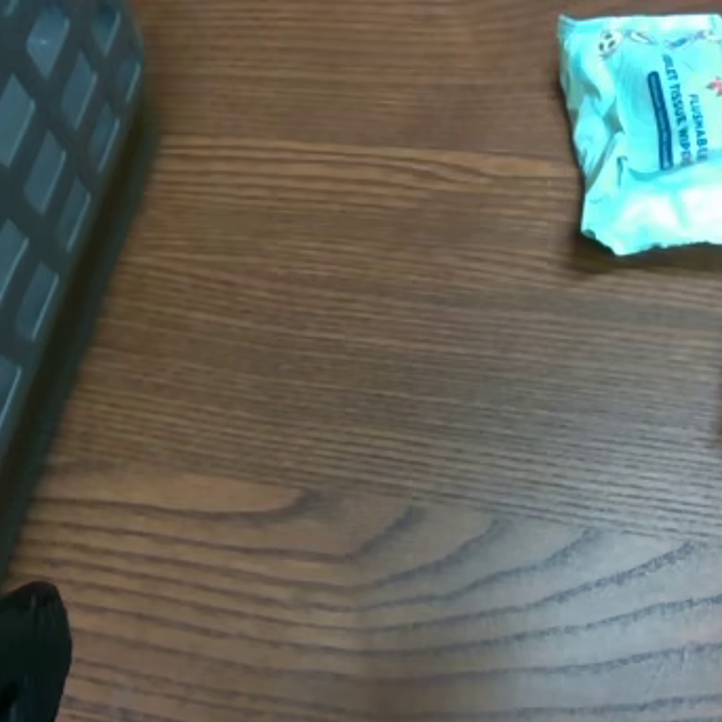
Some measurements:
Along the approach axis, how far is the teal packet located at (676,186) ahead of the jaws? 18.7 centimetres
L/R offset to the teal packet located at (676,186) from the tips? right: 9.6 centimetres
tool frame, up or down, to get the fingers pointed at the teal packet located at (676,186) up
